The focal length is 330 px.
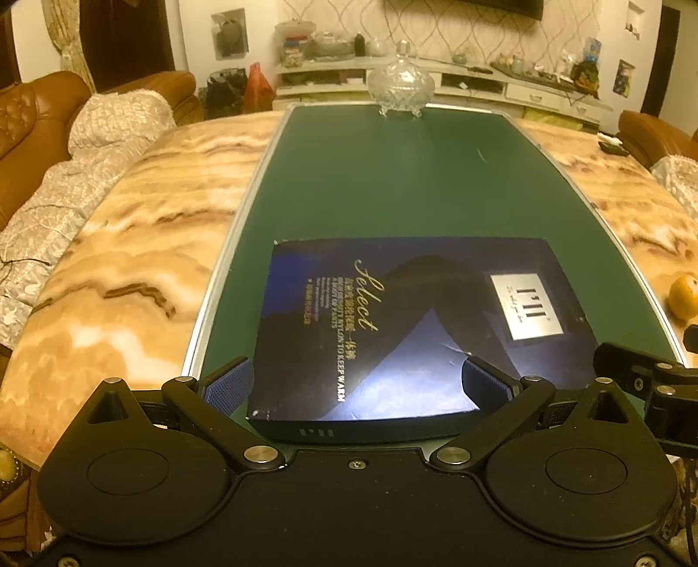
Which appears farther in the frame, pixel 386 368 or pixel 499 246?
pixel 499 246

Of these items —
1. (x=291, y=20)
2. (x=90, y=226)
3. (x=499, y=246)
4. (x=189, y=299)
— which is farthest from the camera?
(x=291, y=20)

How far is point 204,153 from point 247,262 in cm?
39.6

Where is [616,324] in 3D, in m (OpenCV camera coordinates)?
(0.310, 0.052, 0.297)

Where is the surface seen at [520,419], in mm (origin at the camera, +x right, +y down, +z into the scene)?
(42, 35, 70)

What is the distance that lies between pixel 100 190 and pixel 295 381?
1.03m

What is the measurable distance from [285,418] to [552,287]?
24.4 cm

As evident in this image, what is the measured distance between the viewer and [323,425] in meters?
0.19

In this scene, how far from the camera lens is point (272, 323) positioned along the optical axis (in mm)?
233

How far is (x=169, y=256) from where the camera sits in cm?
38.9

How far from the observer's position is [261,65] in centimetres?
175.1

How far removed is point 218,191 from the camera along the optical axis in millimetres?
491

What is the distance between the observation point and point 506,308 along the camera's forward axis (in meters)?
0.24

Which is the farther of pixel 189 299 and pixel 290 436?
pixel 189 299

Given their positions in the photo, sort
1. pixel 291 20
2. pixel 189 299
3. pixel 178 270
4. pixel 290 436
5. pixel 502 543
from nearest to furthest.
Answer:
pixel 502 543 < pixel 290 436 < pixel 189 299 < pixel 178 270 < pixel 291 20

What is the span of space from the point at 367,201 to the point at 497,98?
1927 millimetres

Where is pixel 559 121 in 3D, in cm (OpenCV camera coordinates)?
(147.8, -116.0, 182.7)

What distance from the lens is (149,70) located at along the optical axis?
1.68m

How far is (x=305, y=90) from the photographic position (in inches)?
68.52

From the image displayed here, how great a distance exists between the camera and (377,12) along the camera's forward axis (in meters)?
1.61

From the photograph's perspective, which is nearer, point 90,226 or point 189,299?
point 189,299

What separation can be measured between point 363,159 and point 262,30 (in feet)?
6.20

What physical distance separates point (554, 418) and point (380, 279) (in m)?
0.19
